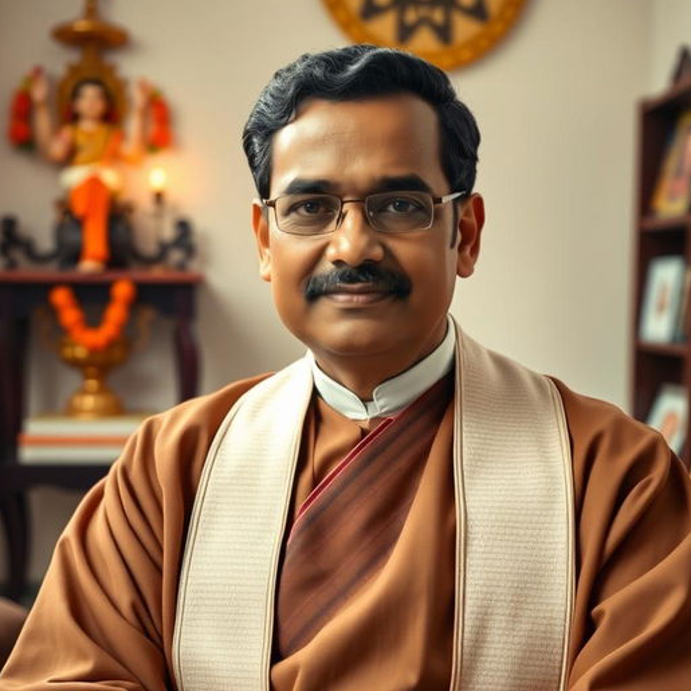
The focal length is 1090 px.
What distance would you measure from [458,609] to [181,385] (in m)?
2.78

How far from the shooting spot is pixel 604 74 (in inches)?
171

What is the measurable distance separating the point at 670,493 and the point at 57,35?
344cm

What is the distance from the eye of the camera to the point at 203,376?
14.4ft

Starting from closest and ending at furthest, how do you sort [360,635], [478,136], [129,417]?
[360,635] → [478,136] → [129,417]

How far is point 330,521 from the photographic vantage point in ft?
4.91

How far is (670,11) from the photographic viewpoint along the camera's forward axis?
410 centimetres

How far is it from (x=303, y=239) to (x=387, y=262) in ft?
0.40

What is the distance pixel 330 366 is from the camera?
1608 millimetres

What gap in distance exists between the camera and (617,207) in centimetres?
439

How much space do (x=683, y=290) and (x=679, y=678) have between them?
2.56 meters

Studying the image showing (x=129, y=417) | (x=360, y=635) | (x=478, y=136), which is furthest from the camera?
(x=129, y=417)

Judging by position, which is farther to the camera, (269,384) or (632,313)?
(632,313)

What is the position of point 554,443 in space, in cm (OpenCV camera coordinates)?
(29, 14, 152)

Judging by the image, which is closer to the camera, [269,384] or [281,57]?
[269,384]

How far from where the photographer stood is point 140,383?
4.38 metres

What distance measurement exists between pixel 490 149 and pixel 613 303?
2.63 feet

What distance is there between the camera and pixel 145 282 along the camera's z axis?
13.2 feet

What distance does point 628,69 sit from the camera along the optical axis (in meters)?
4.34

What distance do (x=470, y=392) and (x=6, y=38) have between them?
3.32 meters

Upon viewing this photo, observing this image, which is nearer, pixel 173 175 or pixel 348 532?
pixel 348 532

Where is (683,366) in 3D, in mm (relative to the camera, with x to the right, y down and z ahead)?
(1250, 80, 4007)

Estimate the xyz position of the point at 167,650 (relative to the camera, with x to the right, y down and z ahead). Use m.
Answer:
(-0.24, 0.42, 1.51)
